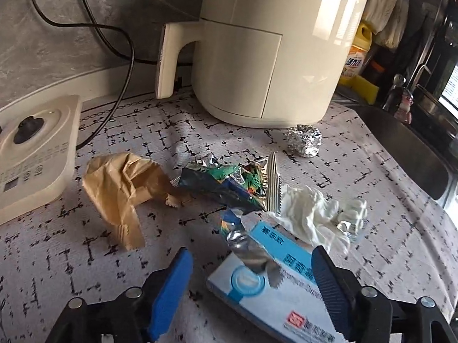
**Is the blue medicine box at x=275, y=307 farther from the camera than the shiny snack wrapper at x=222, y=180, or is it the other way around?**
Probably the shiny snack wrapper.

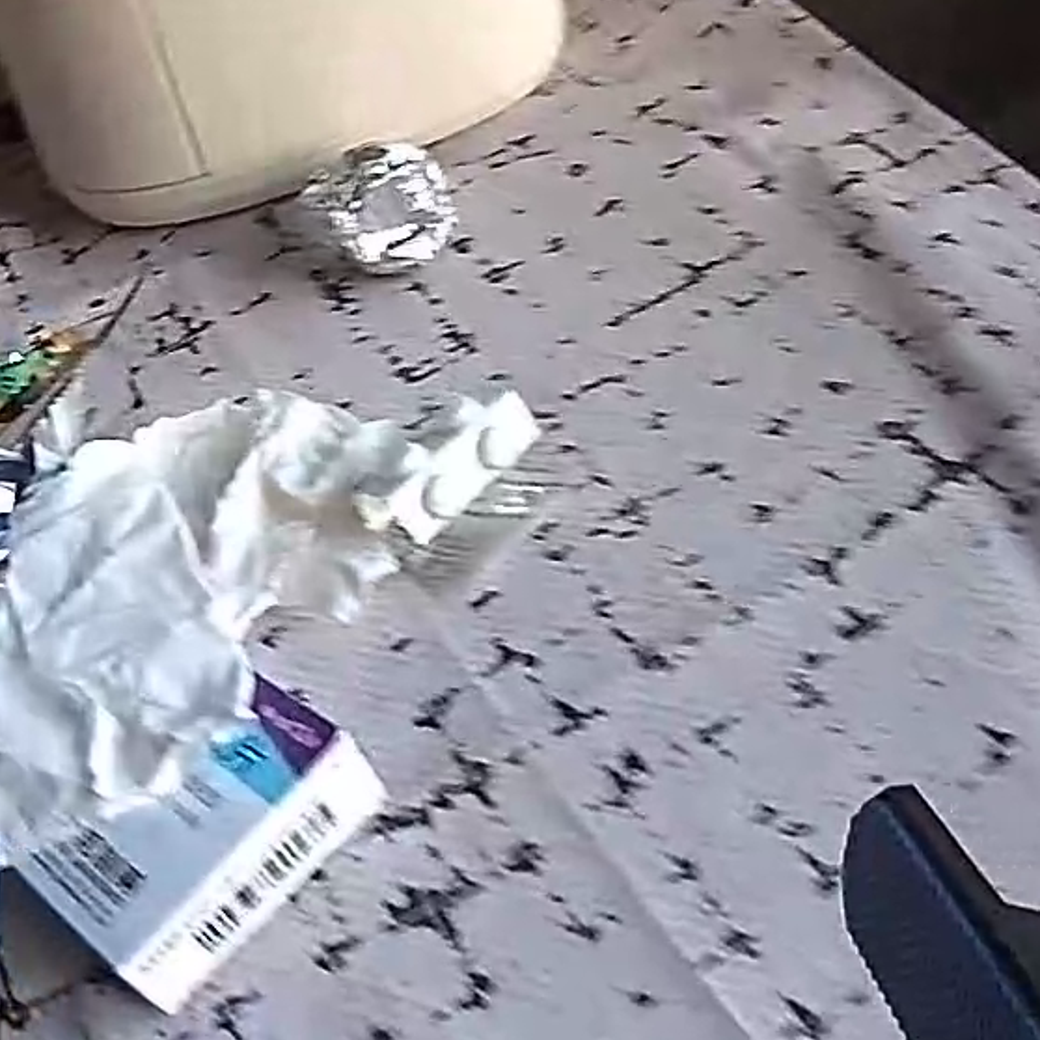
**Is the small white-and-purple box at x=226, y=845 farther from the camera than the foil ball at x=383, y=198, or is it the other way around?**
Probably the foil ball.

